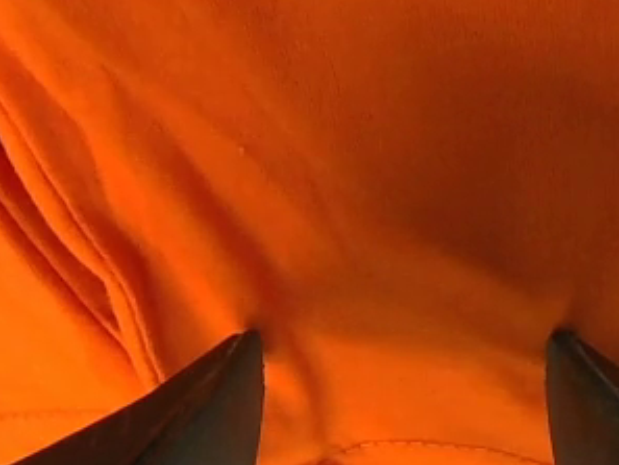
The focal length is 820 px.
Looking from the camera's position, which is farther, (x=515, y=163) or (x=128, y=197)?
(x=128, y=197)

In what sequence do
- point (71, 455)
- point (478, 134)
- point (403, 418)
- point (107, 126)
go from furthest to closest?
1. point (403, 418)
2. point (107, 126)
3. point (478, 134)
4. point (71, 455)

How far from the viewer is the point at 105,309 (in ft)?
0.552

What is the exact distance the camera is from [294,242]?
0.464ft

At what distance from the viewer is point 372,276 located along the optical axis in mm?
140

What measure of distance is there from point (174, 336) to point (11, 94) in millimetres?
55

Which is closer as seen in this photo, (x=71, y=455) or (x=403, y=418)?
(x=71, y=455)

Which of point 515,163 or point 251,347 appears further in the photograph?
point 251,347

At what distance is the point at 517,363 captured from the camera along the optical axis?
0.475ft

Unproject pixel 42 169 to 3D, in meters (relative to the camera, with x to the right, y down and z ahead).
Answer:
(-0.044, -0.010, 0.143)

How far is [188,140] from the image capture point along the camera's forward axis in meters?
0.133

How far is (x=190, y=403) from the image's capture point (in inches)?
4.24

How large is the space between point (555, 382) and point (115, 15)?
0.089 m

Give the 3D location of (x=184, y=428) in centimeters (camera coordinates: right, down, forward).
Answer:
(-1.5, 2.4, 10.0)

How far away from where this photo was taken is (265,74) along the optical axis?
0.117m

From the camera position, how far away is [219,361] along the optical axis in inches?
4.98

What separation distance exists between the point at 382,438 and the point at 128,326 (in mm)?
58

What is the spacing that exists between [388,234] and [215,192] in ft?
0.098

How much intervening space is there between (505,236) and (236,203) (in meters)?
0.045

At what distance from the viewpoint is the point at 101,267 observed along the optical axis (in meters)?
0.155

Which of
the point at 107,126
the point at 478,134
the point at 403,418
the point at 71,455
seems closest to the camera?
the point at 71,455

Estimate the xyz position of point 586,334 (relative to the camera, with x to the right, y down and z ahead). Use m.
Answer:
(0.047, 0.017, 0.133)

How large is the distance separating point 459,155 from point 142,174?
54 mm
